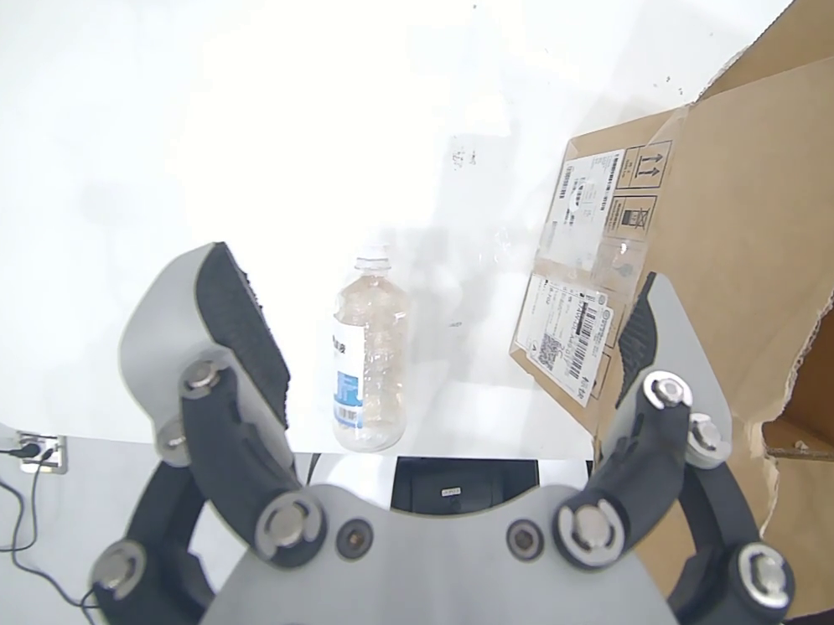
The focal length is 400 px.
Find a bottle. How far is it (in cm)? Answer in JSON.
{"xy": [370, 307], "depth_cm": 34.3}
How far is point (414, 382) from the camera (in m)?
0.410
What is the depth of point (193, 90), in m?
0.327
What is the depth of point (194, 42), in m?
0.322
